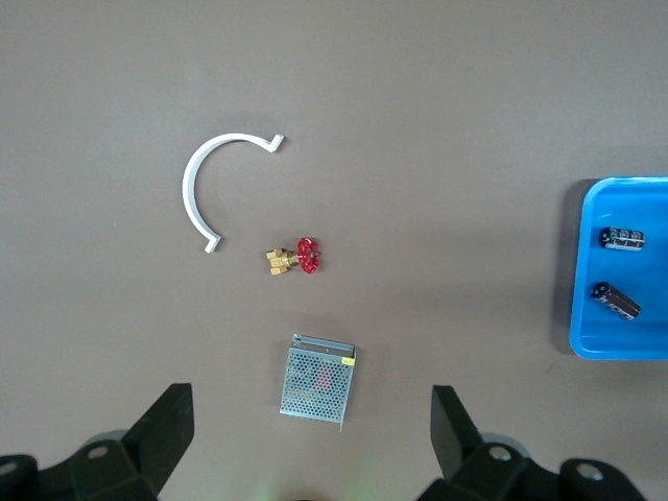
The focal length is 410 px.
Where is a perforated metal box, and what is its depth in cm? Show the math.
Pixel: (320, 364)
Edge pixels: (310, 418), (325, 340)
Size in the image = sqrt((325 - 310)^2 + (418 - 340)^2) = 79 px
Actual size ≈ 12.2 cm
Depth = focal length * actual size / size in the image = 410 * 12.2 / 79 = 63.3 cm
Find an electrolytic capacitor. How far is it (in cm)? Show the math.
Pixel: (603, 292)
Edge pixels: (594, 285), (636, 316)
Size in the image = sqrt((636 - 594)^2 + (316 - 285)^2) = 52 px
Actual size ≈ 7.1 cm
Depth = focal length * actual size / size in the image = 410 * 7.1 / 52 = 56.0 cm
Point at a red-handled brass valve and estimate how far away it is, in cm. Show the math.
Pixel: (282, 260)
Edge pixels: (271, 265), (318, 252)
Size in the image = sqrt((318 - 271)^2 + (265 - 252)^2) = 49 px
Actual size ≈ 7.1 cm
Depth = focal length * actual size / size in the image = 410 * 7.1 / 49 = 59.4 cm
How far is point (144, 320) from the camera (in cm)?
63.8
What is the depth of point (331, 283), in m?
0.61
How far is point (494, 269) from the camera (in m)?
0.60
